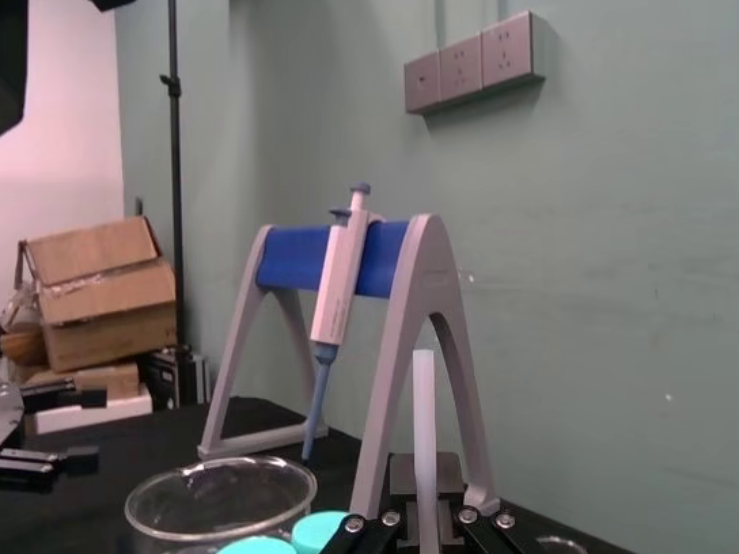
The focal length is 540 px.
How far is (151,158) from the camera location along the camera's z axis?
2216 millimetres

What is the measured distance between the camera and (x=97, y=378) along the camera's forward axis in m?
1.690

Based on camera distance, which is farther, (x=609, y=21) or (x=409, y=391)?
(x=409, y=391)

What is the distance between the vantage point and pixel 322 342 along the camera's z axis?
0.464 metres

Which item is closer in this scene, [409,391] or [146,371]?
[409,391]

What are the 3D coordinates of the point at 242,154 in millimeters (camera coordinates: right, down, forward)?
(-357, -347, 1523)

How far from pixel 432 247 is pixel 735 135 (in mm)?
398

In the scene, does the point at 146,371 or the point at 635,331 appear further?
the point at 146,371

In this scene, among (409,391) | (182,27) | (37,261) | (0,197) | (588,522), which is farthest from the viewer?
(0,197)

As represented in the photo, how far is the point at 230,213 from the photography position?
1.615 meters

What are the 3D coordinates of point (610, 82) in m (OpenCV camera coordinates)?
(0.311, -0.252, 0.673)

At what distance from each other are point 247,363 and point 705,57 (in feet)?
4.480

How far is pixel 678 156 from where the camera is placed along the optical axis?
61.3 centimetres

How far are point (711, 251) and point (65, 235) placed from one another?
1.796m

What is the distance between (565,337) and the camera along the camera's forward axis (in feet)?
2.448

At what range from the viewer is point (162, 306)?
1845mm

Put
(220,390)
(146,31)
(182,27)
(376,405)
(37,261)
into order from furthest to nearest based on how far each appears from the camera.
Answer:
(146,31)
(182,27)
(37,261)
(220,390)
(376,405)

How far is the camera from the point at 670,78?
615 millimetres

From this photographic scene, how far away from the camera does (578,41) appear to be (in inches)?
27.77

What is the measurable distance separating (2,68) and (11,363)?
4.534 feet

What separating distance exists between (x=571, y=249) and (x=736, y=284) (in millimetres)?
210

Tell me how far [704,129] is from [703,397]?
1.017ft

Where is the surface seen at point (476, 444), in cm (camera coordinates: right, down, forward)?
(9.5, 15.0, 47.4)
